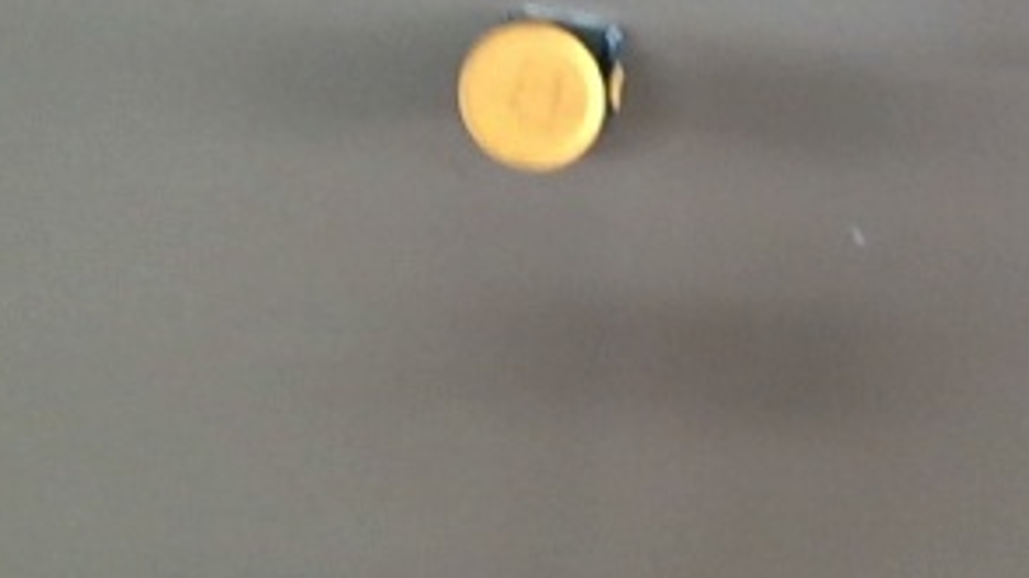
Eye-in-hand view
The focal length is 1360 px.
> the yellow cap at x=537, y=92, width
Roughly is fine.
About 4cm, judging by the image.
